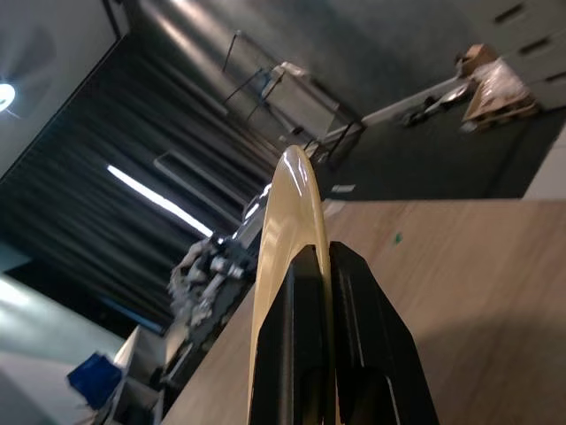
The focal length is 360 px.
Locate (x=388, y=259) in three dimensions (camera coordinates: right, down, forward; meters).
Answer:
(0.103, 0.048, 0.349)

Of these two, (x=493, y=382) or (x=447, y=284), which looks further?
(x=447, y=284)

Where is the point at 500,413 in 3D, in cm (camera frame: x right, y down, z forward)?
(11.2, 10.4, 18.5)

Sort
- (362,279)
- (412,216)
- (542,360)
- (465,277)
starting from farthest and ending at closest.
(412,216), (465,277), (542,360), (362,279)

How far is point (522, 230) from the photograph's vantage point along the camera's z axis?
0.240 m

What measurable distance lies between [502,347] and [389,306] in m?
0.172

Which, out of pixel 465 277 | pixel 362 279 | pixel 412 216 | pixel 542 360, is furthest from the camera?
pixel 412 216

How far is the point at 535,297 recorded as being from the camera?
0.667 feet

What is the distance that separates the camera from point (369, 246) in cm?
39.3

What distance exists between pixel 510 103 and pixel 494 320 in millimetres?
1524

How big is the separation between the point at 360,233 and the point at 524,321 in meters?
0.233

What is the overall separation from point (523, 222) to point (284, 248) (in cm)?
16.7

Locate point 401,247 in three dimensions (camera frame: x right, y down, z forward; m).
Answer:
(0.113, 0.036, 0.343)

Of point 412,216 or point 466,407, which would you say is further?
point 412,216

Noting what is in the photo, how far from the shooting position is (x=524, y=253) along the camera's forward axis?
22.8cm

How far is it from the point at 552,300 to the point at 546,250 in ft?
0.116

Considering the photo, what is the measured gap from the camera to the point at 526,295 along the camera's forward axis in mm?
209

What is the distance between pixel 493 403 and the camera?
19.0 cm

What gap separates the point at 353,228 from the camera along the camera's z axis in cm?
44.8

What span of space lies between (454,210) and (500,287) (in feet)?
0.324

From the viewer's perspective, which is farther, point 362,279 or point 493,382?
point 493,382

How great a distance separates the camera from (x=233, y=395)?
0.455 metres

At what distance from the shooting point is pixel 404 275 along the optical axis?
0.314 meters
